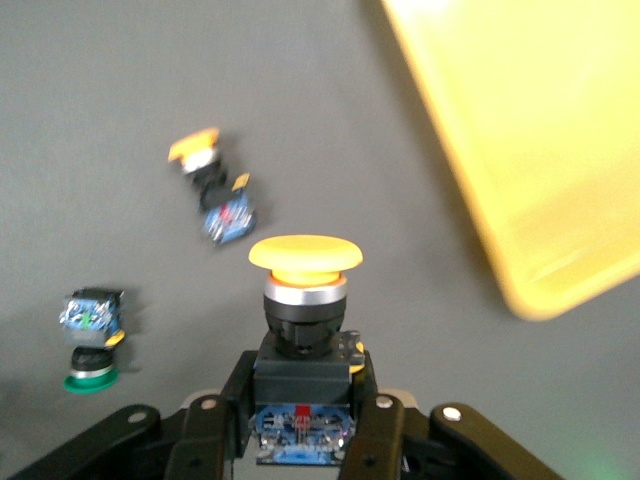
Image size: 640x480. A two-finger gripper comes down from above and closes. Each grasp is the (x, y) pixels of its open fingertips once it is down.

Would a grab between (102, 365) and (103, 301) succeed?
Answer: No

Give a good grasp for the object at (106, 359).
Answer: [[55, 316], [144, 336]]

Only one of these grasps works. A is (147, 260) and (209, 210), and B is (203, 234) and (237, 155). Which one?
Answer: B

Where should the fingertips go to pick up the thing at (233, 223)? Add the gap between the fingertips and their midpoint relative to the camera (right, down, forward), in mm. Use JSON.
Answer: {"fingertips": [[188, 203], [254, 172]], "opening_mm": 58, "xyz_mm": [-80, -42, 306]}

